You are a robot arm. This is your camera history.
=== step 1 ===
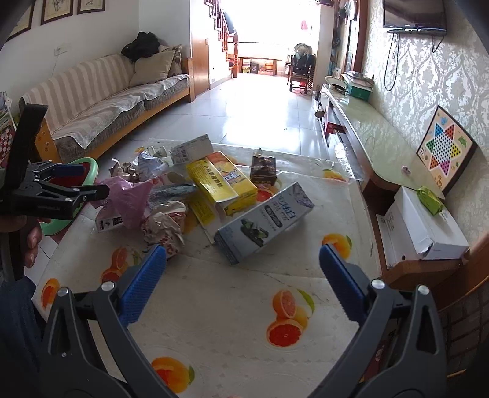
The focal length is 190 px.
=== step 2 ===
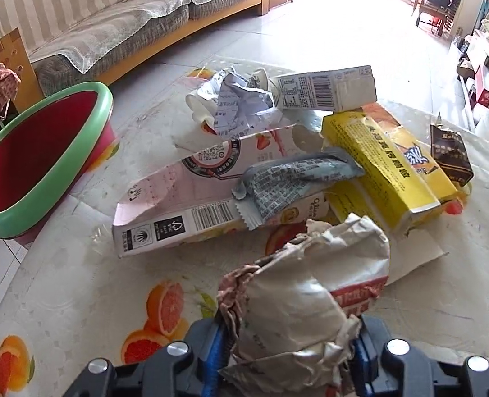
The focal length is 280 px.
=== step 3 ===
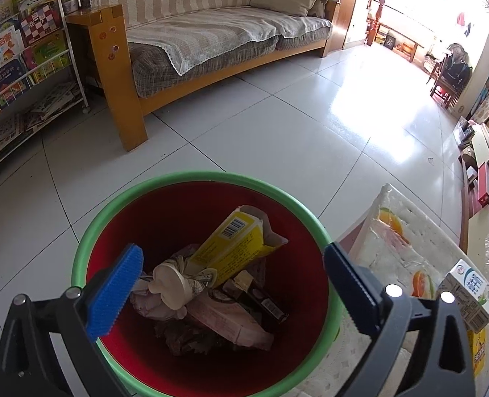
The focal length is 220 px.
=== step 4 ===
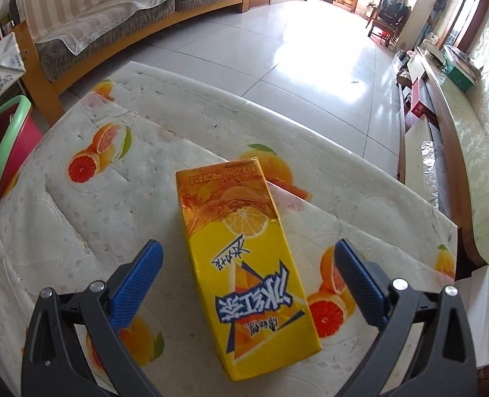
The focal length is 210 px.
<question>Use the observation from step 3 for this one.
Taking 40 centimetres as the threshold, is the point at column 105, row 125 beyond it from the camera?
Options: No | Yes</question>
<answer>Yes</answer>
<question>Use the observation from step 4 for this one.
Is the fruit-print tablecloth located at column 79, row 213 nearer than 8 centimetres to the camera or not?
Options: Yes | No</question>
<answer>No</answer>
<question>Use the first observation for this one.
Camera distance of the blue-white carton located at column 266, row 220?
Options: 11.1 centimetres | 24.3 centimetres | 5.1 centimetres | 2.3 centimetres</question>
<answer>24.3 centimetres</answer>
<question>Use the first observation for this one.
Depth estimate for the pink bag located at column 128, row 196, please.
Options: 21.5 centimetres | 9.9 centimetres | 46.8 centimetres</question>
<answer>21.5 centimetres</answer>
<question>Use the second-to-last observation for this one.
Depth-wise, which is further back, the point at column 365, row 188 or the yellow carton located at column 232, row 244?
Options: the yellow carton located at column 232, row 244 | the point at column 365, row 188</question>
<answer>the point at column 365, row 188</answer>
